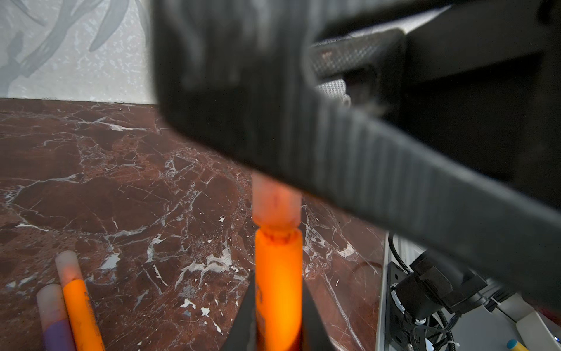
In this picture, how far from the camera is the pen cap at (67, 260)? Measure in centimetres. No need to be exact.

Somewhere near 21 cm.

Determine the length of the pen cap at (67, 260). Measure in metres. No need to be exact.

around 0.03 m

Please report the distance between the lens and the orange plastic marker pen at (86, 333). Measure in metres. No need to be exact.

The depth is 0.17 m.

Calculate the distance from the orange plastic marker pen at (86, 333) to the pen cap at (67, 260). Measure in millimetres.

Estimated: 76 mm.

